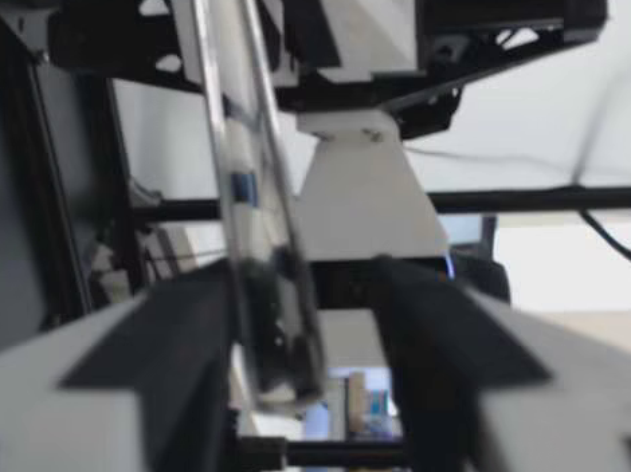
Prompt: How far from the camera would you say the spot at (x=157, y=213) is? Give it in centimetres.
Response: 89.8 cm from the camera.

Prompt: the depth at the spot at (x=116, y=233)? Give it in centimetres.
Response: Estimated at 88.4 cm.

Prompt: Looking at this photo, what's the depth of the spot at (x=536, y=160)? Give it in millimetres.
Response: The spot at (x=536, y=160) sits about 916 mm away.

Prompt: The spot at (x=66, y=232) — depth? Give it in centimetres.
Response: Around 71.6 cm.

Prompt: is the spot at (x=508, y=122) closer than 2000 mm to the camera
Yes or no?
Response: yes

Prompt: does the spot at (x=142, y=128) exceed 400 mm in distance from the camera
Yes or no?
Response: yes

